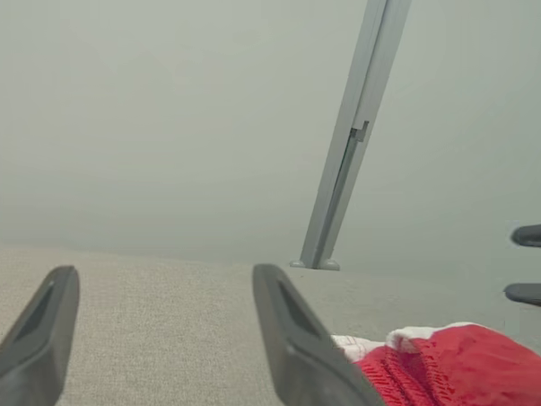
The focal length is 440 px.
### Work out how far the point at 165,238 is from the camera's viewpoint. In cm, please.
74.6 cm, roughly.

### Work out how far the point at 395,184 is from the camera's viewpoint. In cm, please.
84.5 cm, roughly.

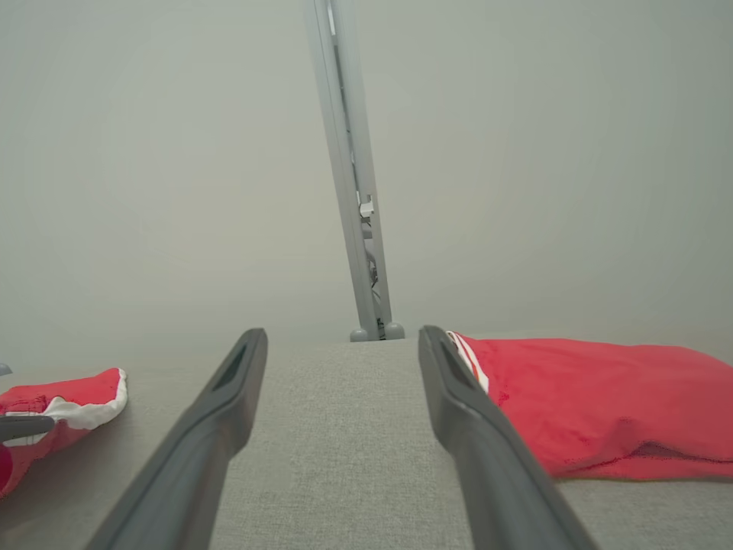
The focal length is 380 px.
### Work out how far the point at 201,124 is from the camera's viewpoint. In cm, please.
65.1 cm, roughly.

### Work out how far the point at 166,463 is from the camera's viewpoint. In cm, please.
5.8 cm, roughly.

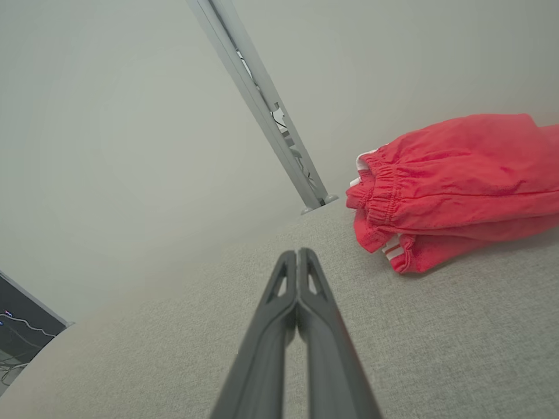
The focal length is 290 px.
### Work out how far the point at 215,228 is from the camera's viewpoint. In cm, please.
79.1 cm, roughly.

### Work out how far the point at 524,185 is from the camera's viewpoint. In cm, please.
17.9 cm, roughly.

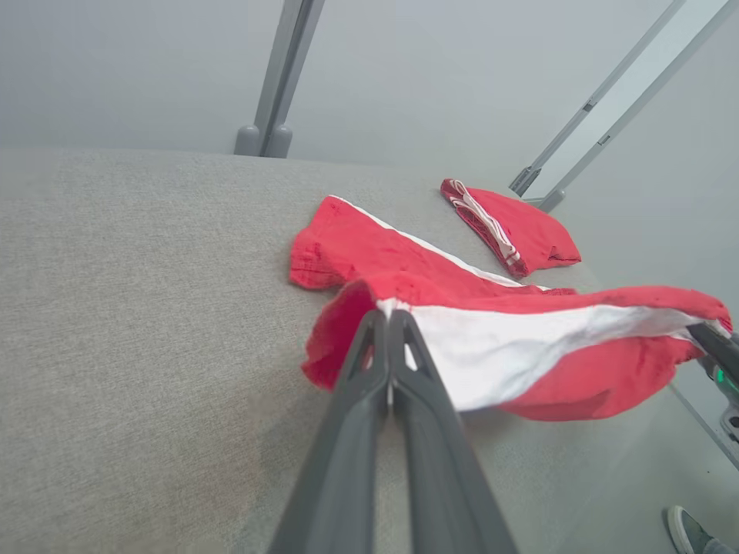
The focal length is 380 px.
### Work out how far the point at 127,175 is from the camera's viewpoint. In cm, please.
34.2 cm, roughly.

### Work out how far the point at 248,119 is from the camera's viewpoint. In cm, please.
69.5 cm, roughly.

